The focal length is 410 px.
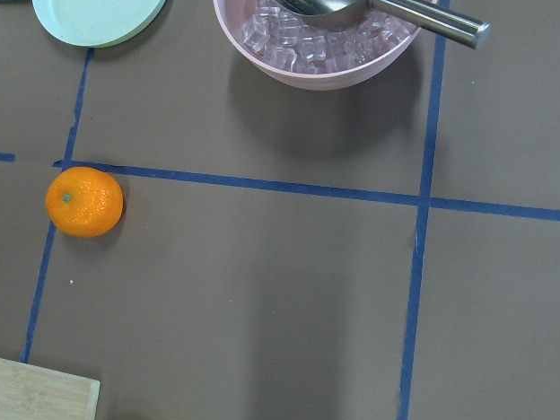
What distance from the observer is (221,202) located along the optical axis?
43.6cm

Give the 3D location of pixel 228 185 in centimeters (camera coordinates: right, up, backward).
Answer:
(-5.5, 2.6, -43.7)

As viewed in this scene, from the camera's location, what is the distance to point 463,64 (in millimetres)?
412

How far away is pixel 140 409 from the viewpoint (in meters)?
0.42

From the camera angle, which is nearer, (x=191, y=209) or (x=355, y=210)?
(x=355, y=210)

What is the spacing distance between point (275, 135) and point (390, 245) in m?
0.16

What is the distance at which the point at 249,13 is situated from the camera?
1.318ft

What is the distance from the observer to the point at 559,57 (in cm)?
39.7

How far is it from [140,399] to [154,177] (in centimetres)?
23.1

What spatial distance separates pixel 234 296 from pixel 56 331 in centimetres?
20.4

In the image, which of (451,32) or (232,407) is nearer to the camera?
(451,32)

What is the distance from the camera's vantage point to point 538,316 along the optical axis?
371 millimetres

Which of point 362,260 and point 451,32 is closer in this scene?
point 451,32

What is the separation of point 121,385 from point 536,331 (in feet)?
1.32

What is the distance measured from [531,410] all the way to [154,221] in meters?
0.40

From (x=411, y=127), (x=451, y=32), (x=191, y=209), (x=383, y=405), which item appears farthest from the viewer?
(x=191, y=209)

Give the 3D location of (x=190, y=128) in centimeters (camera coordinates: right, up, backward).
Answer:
(-9.8, 8.9, -45.4)

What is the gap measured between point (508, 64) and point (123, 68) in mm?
414

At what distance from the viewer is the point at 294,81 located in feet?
1.18

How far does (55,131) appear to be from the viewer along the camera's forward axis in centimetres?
48.4

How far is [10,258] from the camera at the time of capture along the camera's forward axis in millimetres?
470

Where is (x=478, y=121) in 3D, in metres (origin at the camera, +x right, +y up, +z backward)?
(0.193, 0.086, -0.402)

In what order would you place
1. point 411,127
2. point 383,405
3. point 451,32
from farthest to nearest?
point 411,127
point 383,405
point 451,32
